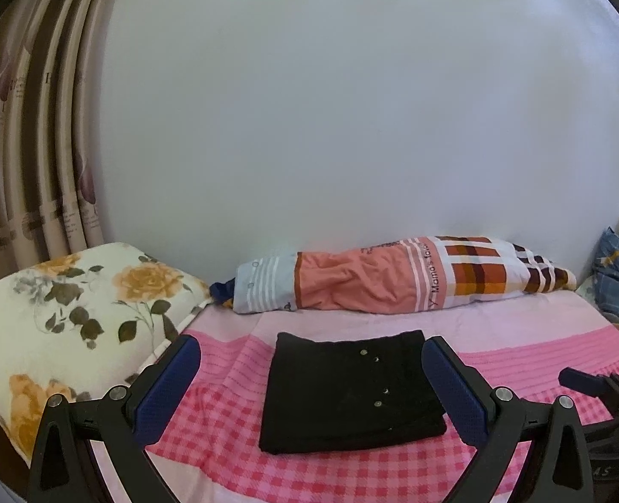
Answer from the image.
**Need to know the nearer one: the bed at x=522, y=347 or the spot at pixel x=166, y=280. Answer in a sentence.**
That would be the bed at x=522, y=347.

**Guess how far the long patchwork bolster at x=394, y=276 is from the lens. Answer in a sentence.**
It's roughly 57.8 cm from the lens.

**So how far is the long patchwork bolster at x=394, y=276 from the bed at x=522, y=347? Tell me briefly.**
Roughly 34.5 cm.

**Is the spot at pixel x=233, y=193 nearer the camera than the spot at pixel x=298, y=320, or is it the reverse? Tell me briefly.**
Going with the spot at pixel x=298, y=320.

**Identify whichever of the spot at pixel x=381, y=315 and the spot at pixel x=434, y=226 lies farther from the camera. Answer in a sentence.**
I think the spot at pixel x=434, y=226.

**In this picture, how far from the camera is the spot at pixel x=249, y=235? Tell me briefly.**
About 72.5 cm.

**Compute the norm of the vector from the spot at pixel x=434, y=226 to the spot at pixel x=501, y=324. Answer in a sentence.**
The distance is about 31.7 cm.

